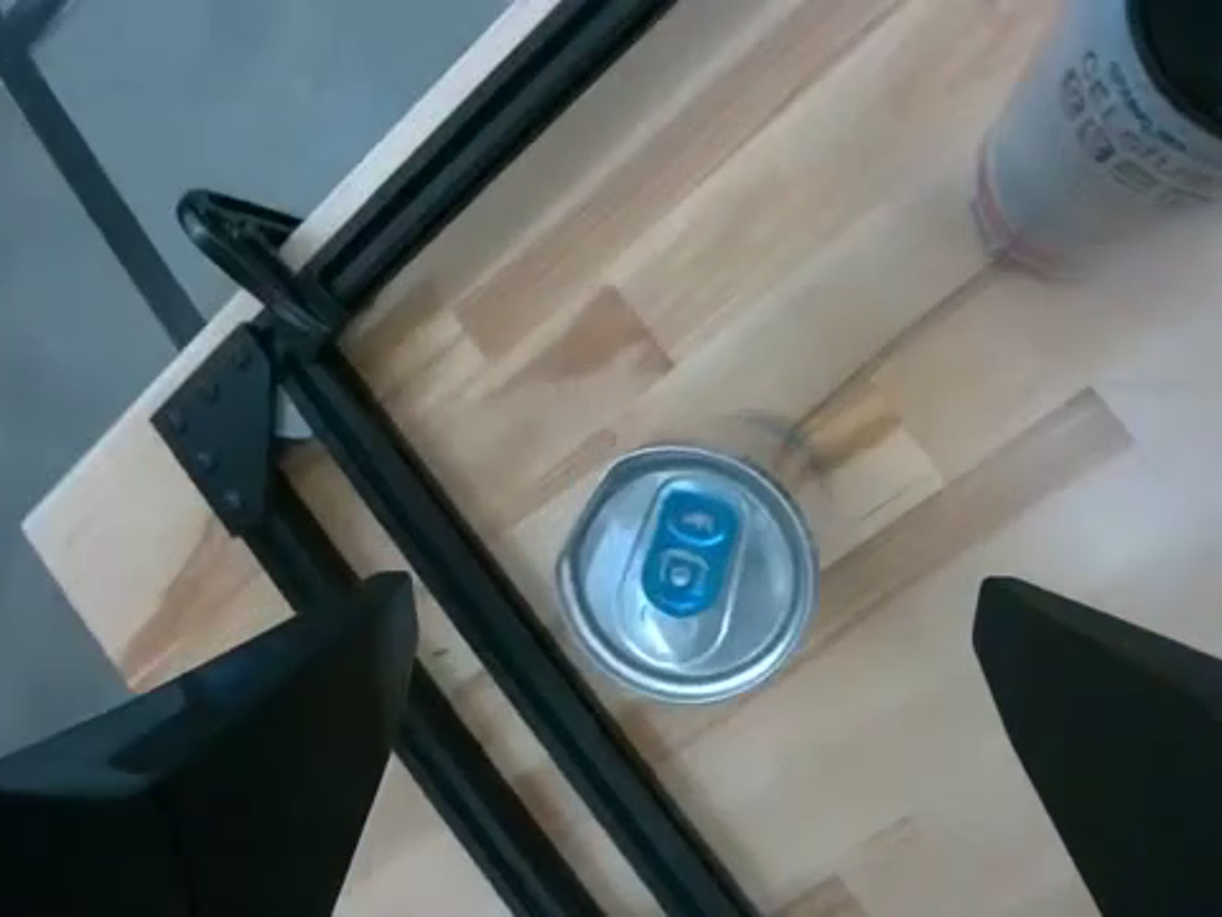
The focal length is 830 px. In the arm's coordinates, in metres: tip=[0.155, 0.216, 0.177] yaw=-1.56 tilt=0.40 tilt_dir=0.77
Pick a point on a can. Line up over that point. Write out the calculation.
Can: at (686, 574)
Spot straight below the gripper: (753, 549)
Offset right in the picture ≈ -0.013 m
Offset up in the picture ≈ -0.006 m
Picture right, in the arm's axes = (cos(yaw), sin(yaw)) = (cos(-1.56), sin(-1.56)) = (0.011, -1.000)
Picture up, in the arm's axes = (-sin(yaw), cos(yaw)) = (1.000, 0.011)
Move = offset right · picture right + offset up · picture up = -0.013 · (0.011, -1.000) + (-0.006) · (1.000, 0.011) = (-0.006, 0.013) m
Goal = tip + move = (0.155, 0.216) + (-0.006, 0.013) = (0.149, 0.229) m
Distance to move = √((-0.006)² + 0.013²) = 0.014 m
Lined up already (within 0.02 m)? 0.014 < 0.02, so yes
